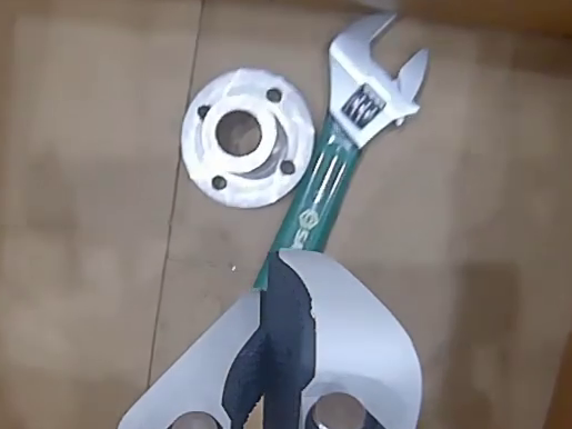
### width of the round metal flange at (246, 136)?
5.5 centimetres

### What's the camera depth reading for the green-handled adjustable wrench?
20.3 centimetres

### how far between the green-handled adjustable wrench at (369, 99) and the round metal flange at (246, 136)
5.3 centimetres

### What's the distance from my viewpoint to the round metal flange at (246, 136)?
22.2 centimetres

